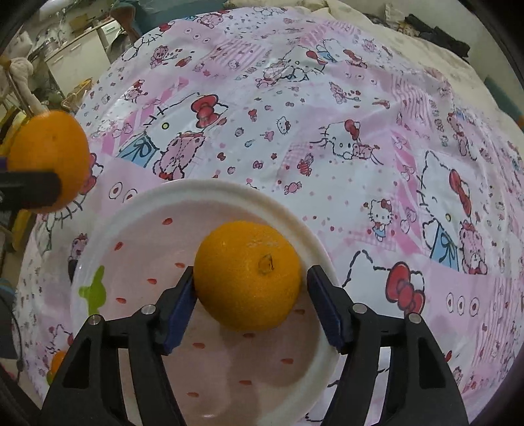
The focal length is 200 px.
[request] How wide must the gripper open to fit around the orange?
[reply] Around 59 mm across.
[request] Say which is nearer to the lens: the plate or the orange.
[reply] That would be the orange.
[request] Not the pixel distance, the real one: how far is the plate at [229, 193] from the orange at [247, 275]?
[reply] Best guess: 73 mm.
